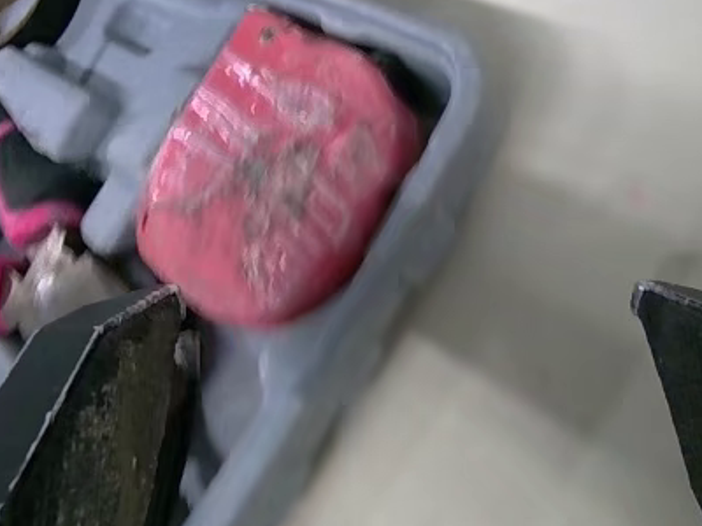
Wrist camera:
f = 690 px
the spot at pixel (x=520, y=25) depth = 4.8 inches
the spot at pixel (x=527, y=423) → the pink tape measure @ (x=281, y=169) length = 2.4 inches
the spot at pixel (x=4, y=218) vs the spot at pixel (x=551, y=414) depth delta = 2.4 inches
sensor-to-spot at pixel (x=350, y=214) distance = 4.5 inches
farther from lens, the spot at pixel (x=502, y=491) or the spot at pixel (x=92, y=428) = the spot at pixel (x=502, y=491)
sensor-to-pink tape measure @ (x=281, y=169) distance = 5.0 inches
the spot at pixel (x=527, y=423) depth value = 4.2 inches
